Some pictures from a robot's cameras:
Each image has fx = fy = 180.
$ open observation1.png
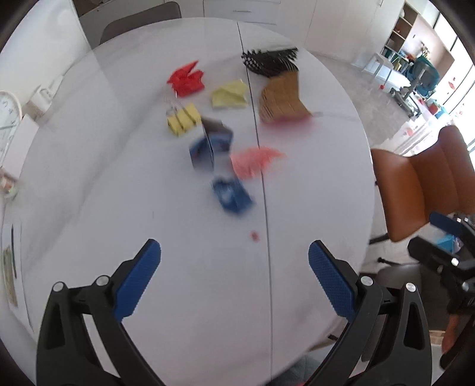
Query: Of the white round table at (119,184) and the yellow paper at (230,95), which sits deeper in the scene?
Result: yellow paper
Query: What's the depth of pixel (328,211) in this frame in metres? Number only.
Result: 0.238
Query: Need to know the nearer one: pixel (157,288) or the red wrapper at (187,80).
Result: pixel (157,288)
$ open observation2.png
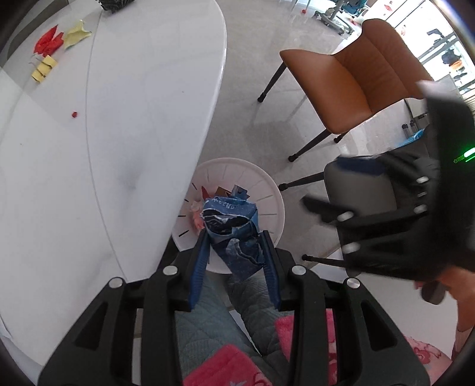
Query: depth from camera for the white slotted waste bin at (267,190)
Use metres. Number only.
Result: 0.426
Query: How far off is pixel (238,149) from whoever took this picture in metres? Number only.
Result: 0.965
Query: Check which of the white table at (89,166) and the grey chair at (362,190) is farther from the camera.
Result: grey chair
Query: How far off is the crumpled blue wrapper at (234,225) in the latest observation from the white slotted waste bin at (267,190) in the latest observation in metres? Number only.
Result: 0.326
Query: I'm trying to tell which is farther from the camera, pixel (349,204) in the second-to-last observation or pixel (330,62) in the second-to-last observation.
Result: pixel (330,62) in the second-to-last observation
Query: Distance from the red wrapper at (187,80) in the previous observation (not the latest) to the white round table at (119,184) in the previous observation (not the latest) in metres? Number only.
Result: 0.216
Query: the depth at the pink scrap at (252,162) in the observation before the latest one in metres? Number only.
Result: 0.251
